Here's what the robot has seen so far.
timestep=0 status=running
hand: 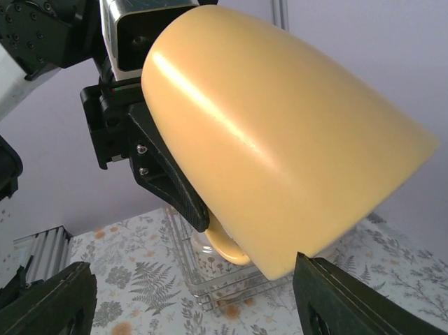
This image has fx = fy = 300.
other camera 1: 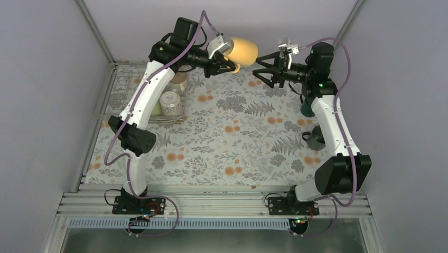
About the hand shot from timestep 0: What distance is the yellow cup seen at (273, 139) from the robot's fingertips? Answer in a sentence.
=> The Euclidean distance from the gripper fingertips to the yellow cup seen at (273, 139) is 1.9 inches.
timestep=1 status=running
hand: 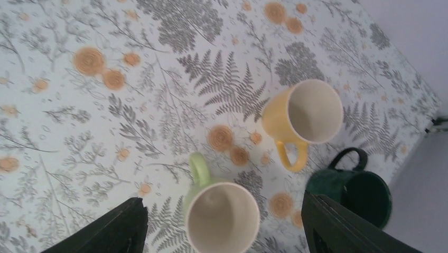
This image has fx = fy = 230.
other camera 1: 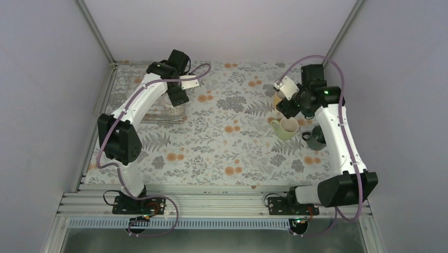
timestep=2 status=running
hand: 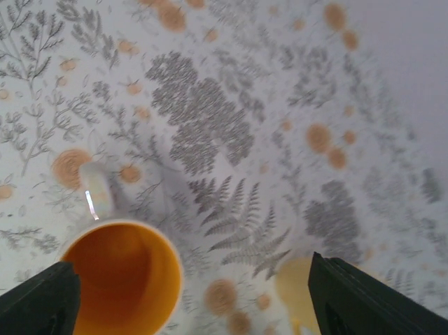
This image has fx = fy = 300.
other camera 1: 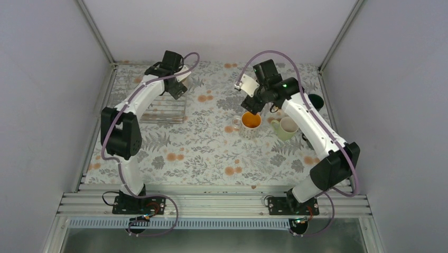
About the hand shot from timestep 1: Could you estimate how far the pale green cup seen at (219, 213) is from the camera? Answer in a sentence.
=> The distance between the lens and the pale green cup seen at (219, 213) is 13.0 inches.
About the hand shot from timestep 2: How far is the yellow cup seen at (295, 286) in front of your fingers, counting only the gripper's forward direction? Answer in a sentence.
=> For the fingertips to be even with the yellow cup seen at (295, 286), the arm must advance 6.6 inches.
